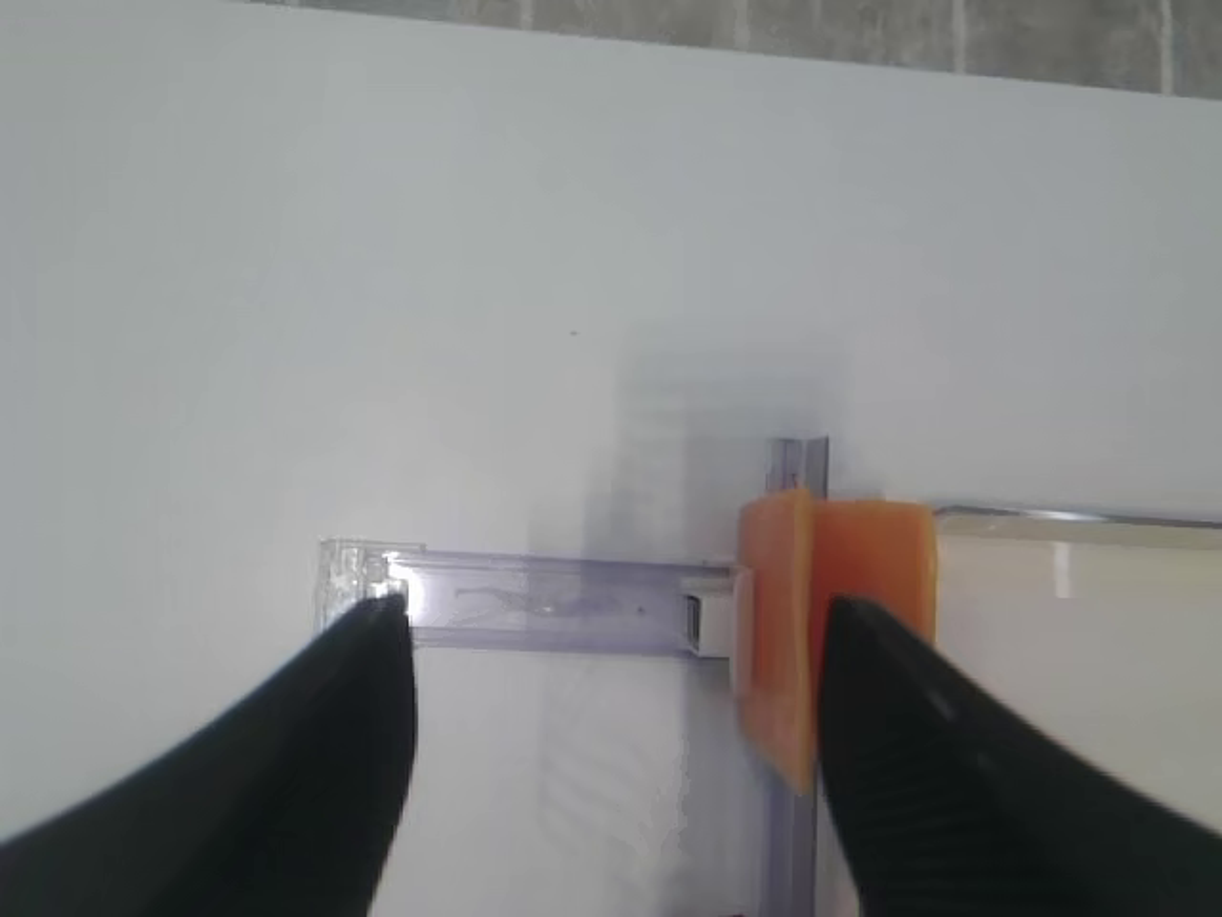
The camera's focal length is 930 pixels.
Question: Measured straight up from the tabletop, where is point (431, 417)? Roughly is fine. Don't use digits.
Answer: zero centimetres

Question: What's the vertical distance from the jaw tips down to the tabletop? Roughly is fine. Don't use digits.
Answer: twenty-three centimetres

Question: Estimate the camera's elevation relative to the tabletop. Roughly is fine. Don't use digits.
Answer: thirty-five centimetres

